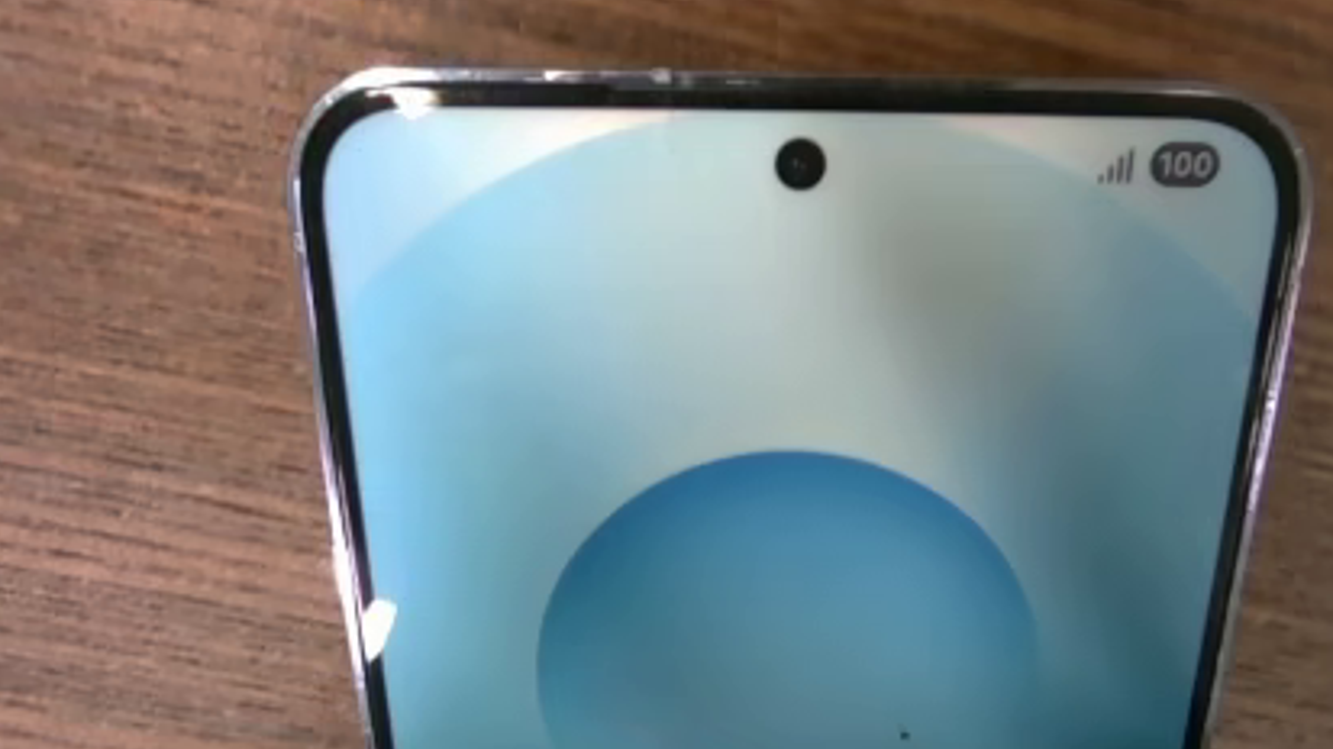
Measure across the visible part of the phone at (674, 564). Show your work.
Physical size ~ 6.6 cm
Endpoints: (337, 564), (1241, 564)
Size in pixels = 1241 - 337 = 904 px
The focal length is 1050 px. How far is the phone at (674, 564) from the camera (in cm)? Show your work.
Depth = focal length * physical size / size in pixels = 1050 * 6.6 / 904 = 7.7 cm
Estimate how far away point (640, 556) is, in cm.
7.5
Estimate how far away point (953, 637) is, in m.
0.078
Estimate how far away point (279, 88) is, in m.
0.078
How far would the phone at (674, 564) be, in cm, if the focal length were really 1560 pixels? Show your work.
Depth = focal length * physical size / size in pixels = 1560 * 6.6 / 904 = 11.4 cm
